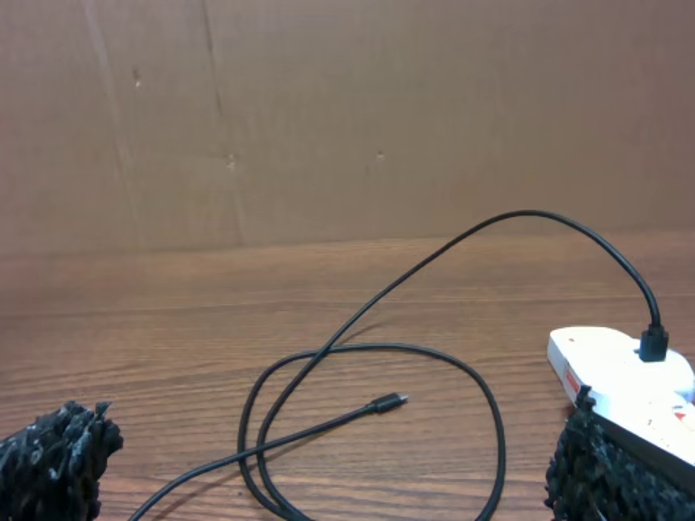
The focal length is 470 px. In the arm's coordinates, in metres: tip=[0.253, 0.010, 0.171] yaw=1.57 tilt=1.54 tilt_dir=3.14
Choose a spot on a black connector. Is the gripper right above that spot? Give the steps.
Black connector: pixel (652, 352)
Going straight down, the gripper lands: below the image
Gap right in the image ≈ 0.186 m
Gap up in the image ≈ 0.161 m
Image right, in the arm's axes = (cos(yaw), sin(yaw)) = (cos(1.57), sin(1.57)) = (0.001, 1.000)
Image up, in the arm's axes = (-sin(yaw), cos(yaw)) = (-1.000, 0.001)
Move = gap right × image right + gap up × image up = 0.186 × (0.001, 1.000) + 0.161 × (-1.000, 0.001) = (-0.161, 0.186) m
Goal = tip + move = (0.253, 0.010) + (-0.161, 0.186) = (0.092, 0.196) m
Length of the move = √((-0.161)² + 0.186²) = 0.246 m
Lined up (within 0.02 m)? 0.246 ≥ 0.02, so no
